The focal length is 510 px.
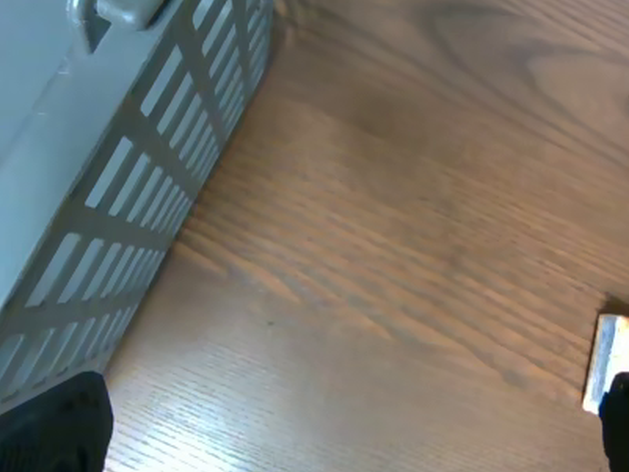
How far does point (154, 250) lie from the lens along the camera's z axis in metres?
0.31

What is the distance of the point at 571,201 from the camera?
0.39m

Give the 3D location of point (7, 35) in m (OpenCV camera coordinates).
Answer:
(-0.226, -0.148, 0.385)

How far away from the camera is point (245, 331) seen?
0.37 m

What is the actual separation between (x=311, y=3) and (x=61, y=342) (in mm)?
304

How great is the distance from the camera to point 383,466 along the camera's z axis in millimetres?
364

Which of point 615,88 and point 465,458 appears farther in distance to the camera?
point 615,88

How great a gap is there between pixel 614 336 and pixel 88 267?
0.35 metres

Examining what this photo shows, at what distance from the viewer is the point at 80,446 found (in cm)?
9.3

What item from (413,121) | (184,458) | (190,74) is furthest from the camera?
(413,121)

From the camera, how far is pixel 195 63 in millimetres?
216

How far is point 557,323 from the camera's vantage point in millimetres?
381

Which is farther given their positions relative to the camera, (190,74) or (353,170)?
(353,170)

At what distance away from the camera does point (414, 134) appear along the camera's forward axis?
39.0 centimetres

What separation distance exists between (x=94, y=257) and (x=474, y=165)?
28.4cm

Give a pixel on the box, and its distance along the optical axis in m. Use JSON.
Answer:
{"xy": [628, 355], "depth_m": 0.359}

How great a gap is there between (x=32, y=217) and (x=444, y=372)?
0.987 feet

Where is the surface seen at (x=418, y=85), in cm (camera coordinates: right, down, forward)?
(8.2, -11.9, 39.5)
